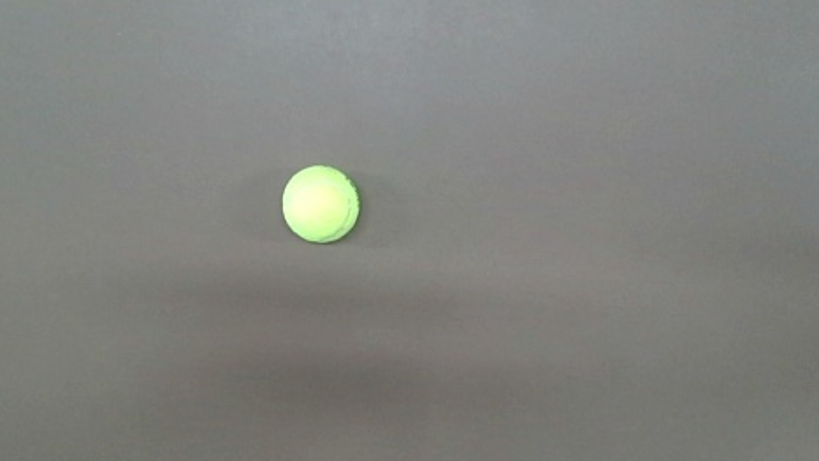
> What depth would a depth sensor at the camera report for the yellow-green tennis ball at column 318, row 196?
0.562 meters
> What's the minimum gripper opening that fits around the yellow-green tennis ball at column 318, row 196?
0.063 meters
